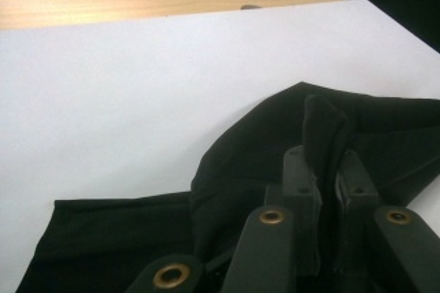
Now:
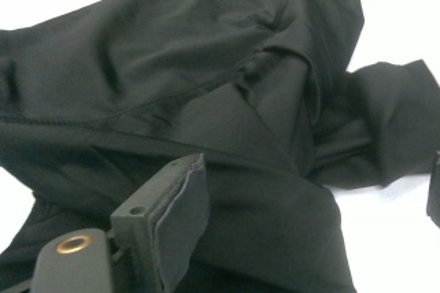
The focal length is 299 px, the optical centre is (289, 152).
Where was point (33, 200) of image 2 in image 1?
[54, 209]
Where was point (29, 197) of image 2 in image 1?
[49, 207]
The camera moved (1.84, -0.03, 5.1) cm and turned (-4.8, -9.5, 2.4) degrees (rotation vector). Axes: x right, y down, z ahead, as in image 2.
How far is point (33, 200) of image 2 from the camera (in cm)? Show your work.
In image 1: (54, 209)
Lens distortion: small
Corrected for the turn = (54, 209) rotated by (4.8, 9.5, -2.4) degrees = (130, 187)
Parallax in x = 130 - 33 = 97 px
Pixels from centre = 130 - 289 = -159 px
Depth = (focal length · move right - pixels from centre · move ahead) / parallax = (299 · 1.84 - (-159) · 5.1) / 97 = (550.16 - (-810.9)) / 97 = 1361.06 / 97 = 14.0 cm
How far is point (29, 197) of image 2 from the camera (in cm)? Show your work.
In image 1: (49, 207)
Lens distortion: small
Corrected for the turn = (49, 207) rotated by (4.8, 9.5, -2.4) degrees = (125, 185)
Parallax in x = 125 - 29 = 96 px
Pixels from centre = 125 - 289 = -164 px
Depth = (focal length · move right - pixels from centre · move ahead) / parallax = (299 · 1.84 - (-164) · 5.1) / 96 = (550.16 - (-836.4)) / 96 = 1386.56 / 96 = 14.4 cm
